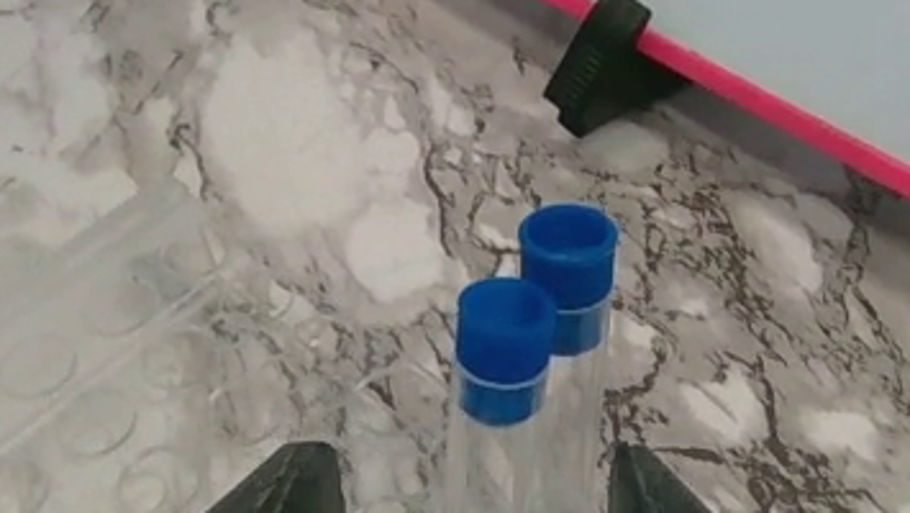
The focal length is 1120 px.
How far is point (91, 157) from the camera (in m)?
0.29
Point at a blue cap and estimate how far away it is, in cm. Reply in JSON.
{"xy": [508, 314], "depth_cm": 13.8}
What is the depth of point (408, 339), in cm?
24.9
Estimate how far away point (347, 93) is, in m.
0.30
